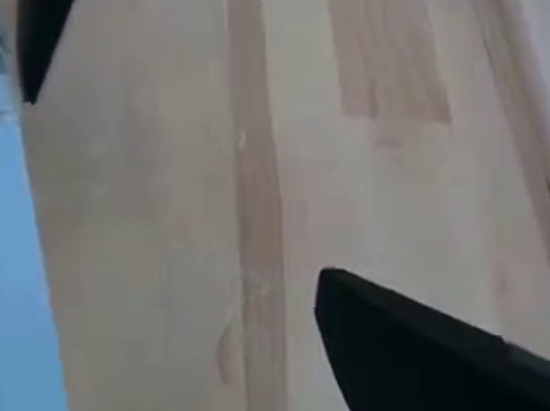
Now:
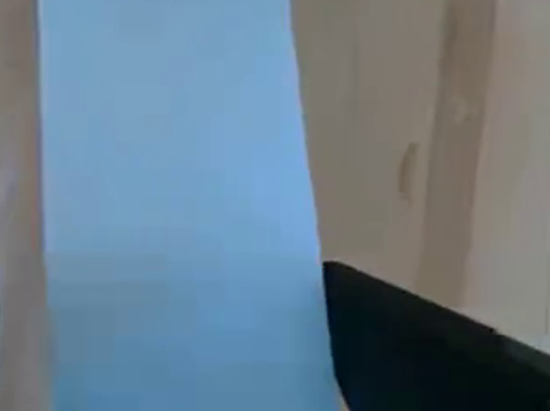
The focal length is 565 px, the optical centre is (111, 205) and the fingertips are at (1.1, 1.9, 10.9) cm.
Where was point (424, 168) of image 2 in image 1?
[241, 355]
